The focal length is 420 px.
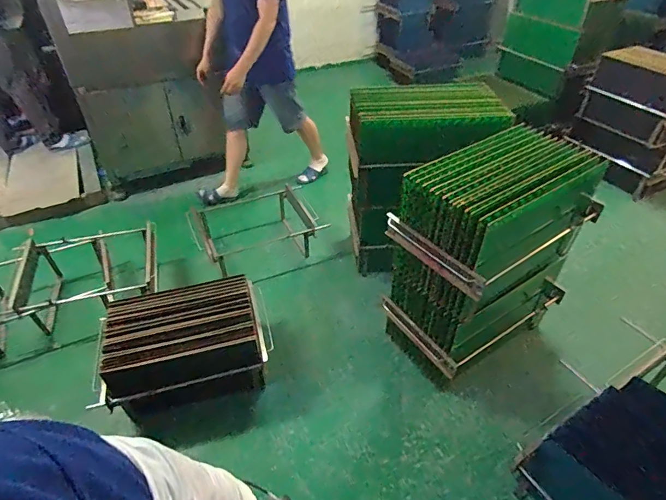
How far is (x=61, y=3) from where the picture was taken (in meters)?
2.05

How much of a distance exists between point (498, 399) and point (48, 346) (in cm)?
190.7

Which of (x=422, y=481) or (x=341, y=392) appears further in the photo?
(x=341, y=392)

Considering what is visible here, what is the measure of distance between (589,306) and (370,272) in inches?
39.92

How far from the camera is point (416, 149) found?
1638mm

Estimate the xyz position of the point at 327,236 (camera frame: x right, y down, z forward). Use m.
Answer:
(-0.028, -0.074, 2.234)

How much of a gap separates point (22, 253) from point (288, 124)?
1582 millimetres

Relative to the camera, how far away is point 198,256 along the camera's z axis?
2169mm

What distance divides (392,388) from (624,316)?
1086 mm

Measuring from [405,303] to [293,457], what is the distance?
67.8 centimetres

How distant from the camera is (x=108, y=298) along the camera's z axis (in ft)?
5.95

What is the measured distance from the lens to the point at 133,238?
2097mm

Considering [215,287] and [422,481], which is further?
[215,287]

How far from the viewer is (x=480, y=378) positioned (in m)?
1.68

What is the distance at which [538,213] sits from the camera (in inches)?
55.11

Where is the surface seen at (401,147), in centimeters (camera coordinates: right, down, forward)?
(26.7, -40.1, 163.2)

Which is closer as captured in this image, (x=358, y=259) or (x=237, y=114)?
(x=358, y=259)

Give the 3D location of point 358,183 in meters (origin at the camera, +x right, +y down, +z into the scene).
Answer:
(0.103, -0.272, 1.702)

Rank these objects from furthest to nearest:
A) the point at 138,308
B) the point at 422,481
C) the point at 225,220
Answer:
the point at 225,220
the point at 138,308
the point at 422,481

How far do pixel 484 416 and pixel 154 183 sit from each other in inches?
90.12

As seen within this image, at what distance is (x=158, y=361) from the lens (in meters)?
1.45

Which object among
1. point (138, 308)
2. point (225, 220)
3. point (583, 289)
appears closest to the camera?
point (138, 308)

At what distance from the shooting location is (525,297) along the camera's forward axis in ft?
5.60
